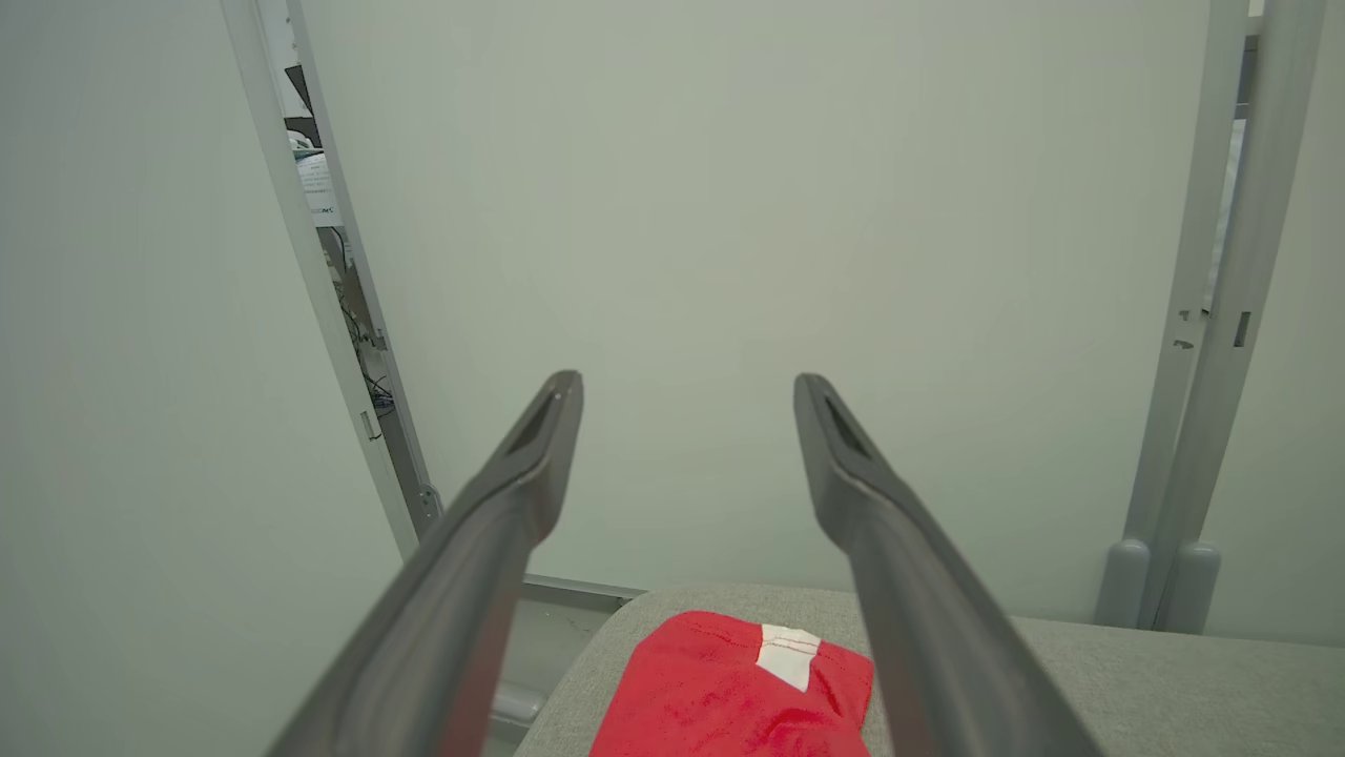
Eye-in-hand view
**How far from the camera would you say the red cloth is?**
27.3 cm

